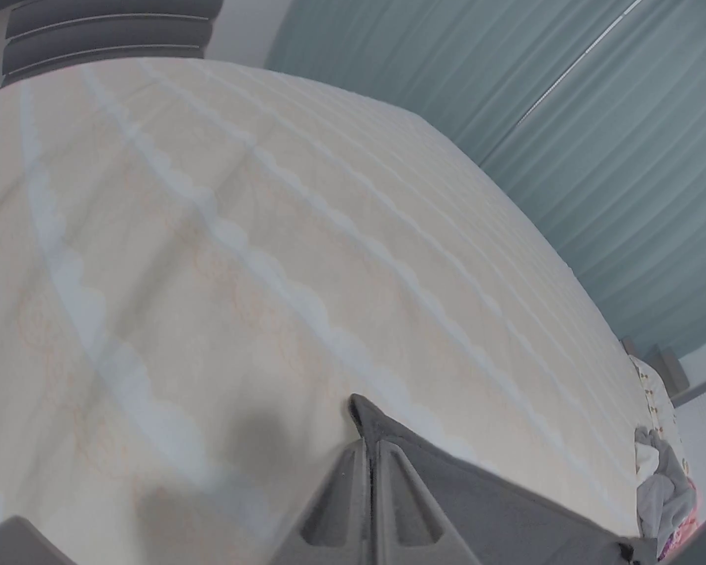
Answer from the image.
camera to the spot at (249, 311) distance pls around 10.8 cm
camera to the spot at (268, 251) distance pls around 13.4 cm
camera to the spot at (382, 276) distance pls around 16.7 cm
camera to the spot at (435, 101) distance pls around 114.9 cm
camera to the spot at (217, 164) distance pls around 15.9 cm
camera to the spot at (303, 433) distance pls around 8.7 cm
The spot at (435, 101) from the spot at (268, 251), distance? around 144.7 cm
